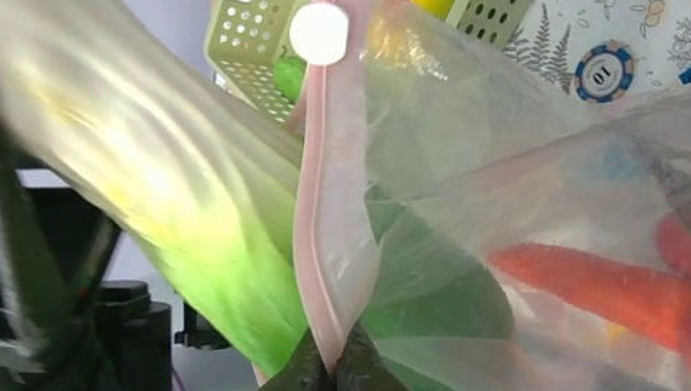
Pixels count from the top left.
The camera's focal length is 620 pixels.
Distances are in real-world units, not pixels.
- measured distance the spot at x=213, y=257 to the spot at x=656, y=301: 21 cm.
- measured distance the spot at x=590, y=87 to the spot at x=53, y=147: 38 cm.
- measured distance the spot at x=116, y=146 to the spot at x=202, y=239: 3 cm.
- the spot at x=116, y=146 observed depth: 14 cm.
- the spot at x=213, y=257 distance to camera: 15 cm.
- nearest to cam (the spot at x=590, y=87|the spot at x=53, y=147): The spot at x=53, y=147.
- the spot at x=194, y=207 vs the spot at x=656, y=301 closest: The spot at x=194, y=207.
